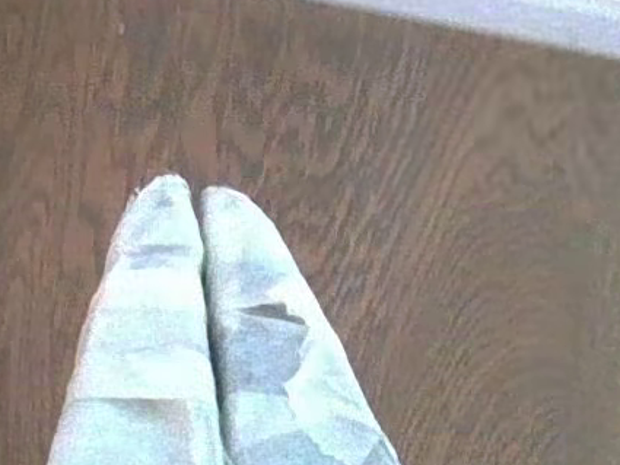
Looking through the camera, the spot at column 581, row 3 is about 0.614 m away.
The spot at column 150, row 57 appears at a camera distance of 0.613 m.
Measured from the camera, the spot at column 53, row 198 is 0.586 m away.
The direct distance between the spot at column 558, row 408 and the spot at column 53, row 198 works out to 0.350 m.
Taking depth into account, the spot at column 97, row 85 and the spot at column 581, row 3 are 0.299 m apart.
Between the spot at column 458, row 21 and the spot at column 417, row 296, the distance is 0.184 m.
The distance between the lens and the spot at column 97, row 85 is 0.603 m.
